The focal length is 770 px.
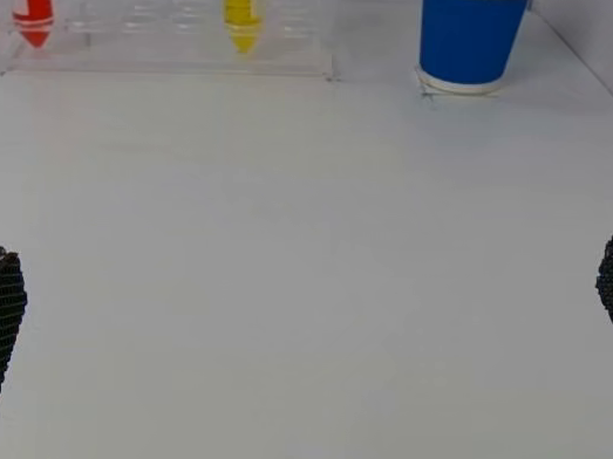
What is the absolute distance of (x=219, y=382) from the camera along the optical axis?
0.296m

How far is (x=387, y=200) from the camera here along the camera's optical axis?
421 millimetres

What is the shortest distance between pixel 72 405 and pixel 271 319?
93mm

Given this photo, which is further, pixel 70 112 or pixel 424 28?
pixel 424 28

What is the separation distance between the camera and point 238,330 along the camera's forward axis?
323 millimetres

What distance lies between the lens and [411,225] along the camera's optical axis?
40.2 centimetres

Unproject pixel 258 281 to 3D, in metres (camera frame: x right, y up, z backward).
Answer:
(-0.023, -0.024, -0.352)

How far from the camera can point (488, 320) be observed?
1.118ft

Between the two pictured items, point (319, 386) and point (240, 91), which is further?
point (240, 91)

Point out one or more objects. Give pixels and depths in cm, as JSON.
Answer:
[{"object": "white counter", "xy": [249, 312], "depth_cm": 33.4}]

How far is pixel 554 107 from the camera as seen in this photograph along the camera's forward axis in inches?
21.20

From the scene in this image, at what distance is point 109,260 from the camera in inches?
14.12

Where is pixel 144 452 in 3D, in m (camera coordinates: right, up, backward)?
(-0.058, -0.080, -0.264)

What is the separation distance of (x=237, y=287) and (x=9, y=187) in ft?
0.495

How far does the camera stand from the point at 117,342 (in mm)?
311

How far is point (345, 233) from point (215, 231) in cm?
6.6

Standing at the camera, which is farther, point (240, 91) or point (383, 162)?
point (240, 91)

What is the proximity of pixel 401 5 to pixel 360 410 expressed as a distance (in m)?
0.490
